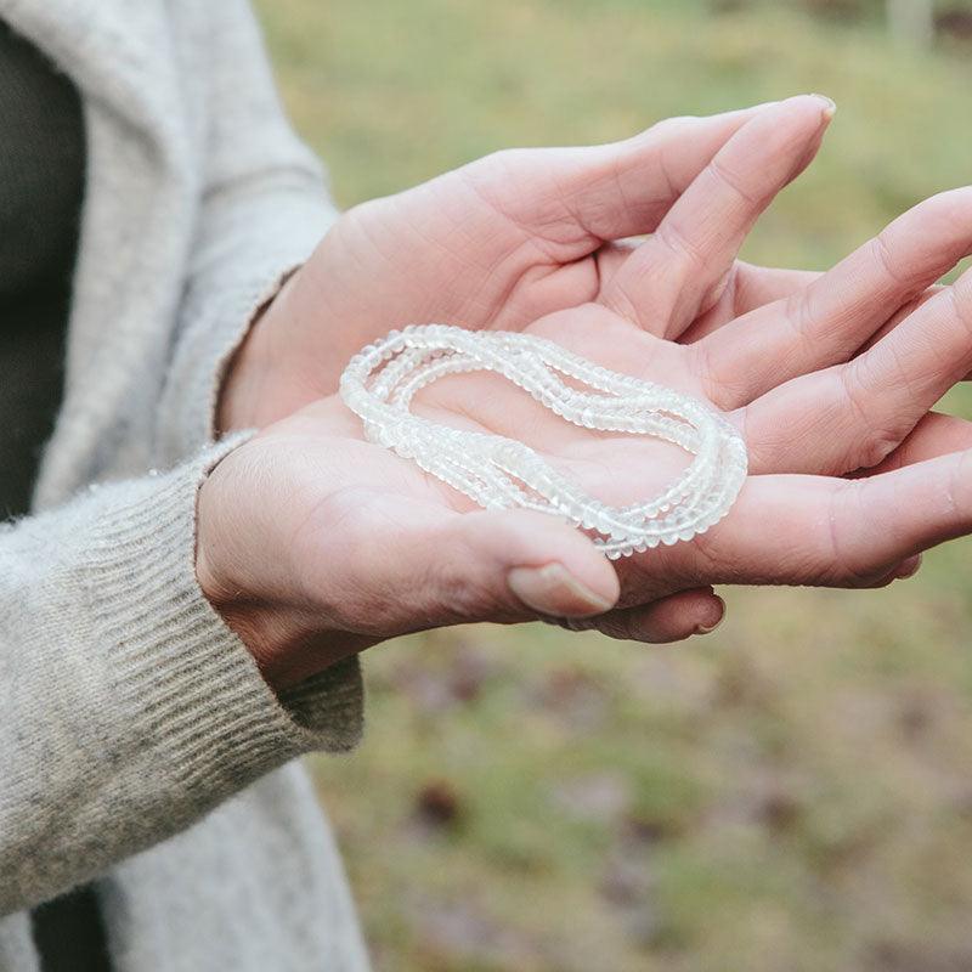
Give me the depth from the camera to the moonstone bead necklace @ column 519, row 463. Somewhere near 35.2 centimeters.
